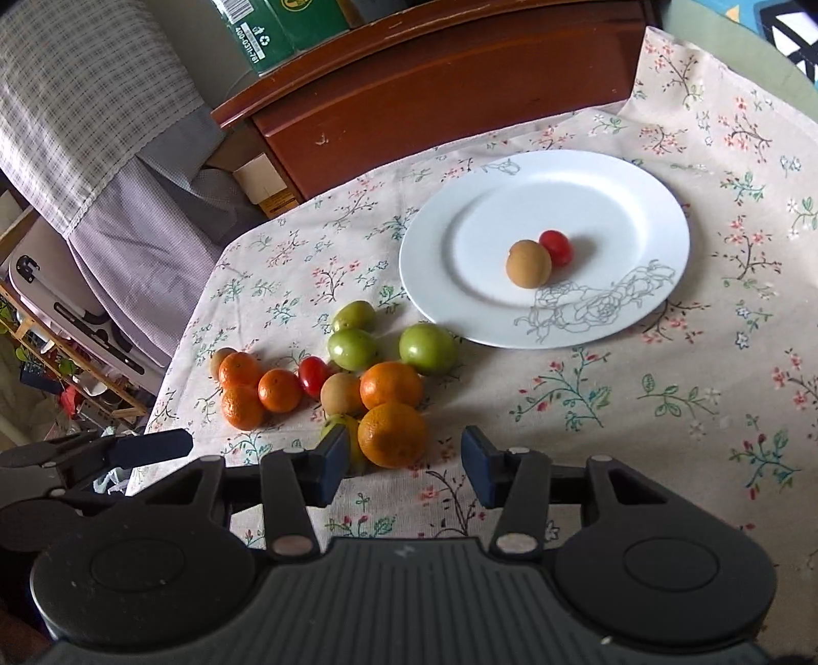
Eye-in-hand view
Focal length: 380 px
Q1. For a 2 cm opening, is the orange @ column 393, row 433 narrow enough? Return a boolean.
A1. False

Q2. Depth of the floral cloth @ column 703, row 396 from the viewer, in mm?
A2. 141

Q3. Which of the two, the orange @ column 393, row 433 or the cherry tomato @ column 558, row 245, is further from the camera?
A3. cherry tomato

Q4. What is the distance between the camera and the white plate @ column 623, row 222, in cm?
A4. 22.1

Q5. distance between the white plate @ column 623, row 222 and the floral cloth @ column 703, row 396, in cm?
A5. 13.4

